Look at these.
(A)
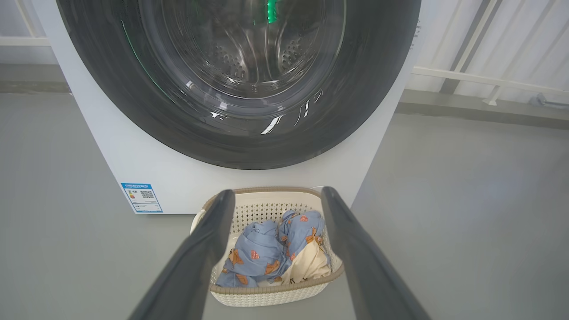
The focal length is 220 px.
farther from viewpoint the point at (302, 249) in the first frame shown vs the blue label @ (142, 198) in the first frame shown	The blue label @ (142, 198) in the first frame shown
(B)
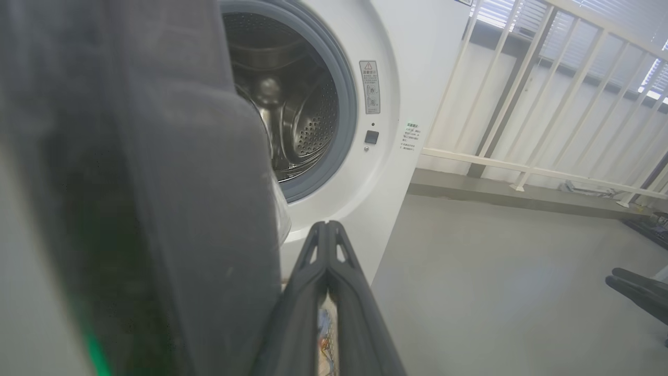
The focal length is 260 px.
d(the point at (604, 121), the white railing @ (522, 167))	50.1 cm
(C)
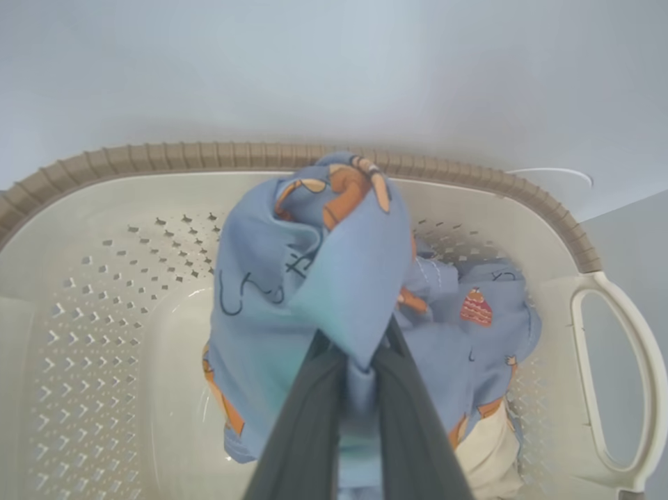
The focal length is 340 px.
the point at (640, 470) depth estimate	14.5 cm
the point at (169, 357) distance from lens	26.5 cm
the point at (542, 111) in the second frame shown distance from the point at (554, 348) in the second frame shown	112.3 cm
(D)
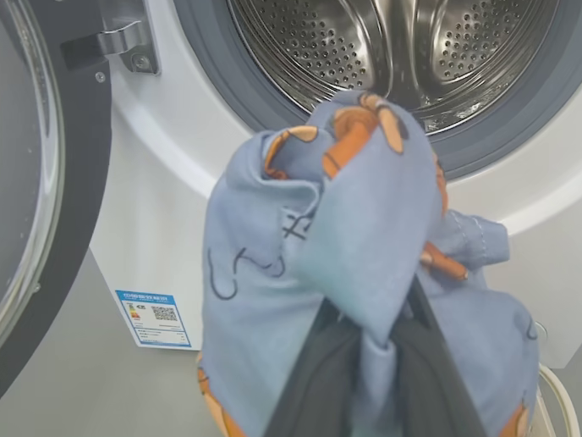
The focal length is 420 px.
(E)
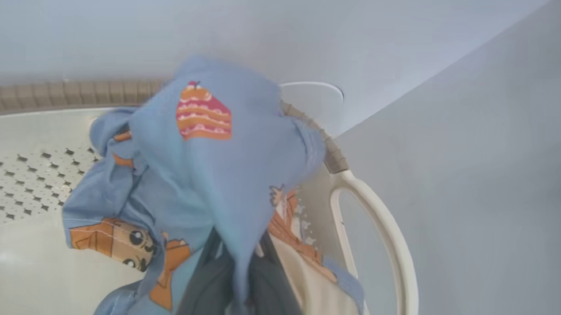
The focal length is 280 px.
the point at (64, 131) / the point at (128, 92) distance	4.2 cm
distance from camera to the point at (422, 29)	14.7 cm
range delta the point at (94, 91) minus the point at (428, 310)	-24.5 cm
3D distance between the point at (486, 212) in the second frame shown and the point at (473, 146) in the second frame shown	36.0 cm
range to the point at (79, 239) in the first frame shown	49.6 cm
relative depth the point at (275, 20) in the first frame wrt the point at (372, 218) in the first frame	-27.9 cm
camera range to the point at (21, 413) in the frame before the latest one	55.3 cm
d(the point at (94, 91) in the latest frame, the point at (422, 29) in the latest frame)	15.8 cm
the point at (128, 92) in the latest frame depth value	12.9 cm
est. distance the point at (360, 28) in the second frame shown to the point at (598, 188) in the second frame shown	204.9 cm
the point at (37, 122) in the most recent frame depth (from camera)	12.2 cm
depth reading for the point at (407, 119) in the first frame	117.6 cm
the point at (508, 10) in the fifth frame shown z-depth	15.1 cm
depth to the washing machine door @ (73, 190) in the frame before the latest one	31.3 cm
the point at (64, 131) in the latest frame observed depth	13.3 cm
